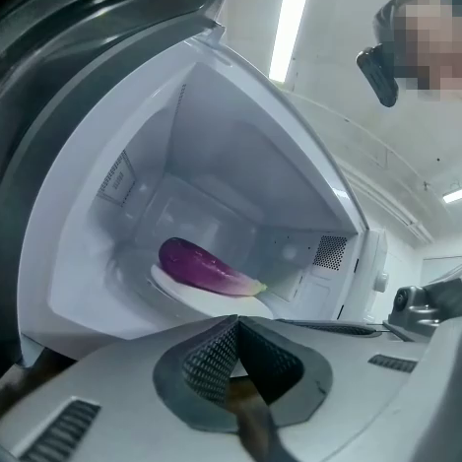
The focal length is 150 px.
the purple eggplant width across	3.7 centimetres.
